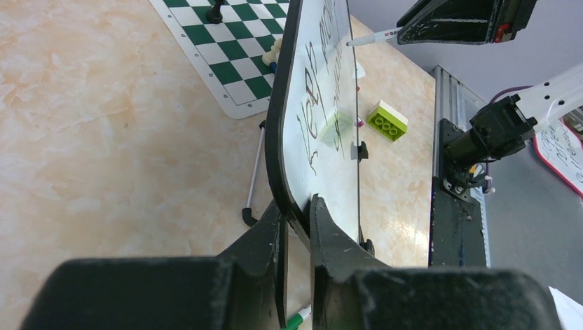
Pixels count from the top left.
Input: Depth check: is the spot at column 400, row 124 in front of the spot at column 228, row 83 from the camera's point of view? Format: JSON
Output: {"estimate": false}
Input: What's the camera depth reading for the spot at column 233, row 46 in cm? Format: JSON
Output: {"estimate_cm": 46.7}
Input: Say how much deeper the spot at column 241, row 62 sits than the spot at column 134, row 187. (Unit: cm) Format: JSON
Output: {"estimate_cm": 15.4}
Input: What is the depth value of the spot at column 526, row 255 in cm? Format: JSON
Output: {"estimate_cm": 55.8}
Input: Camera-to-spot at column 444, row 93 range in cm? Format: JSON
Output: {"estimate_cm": 73.5}
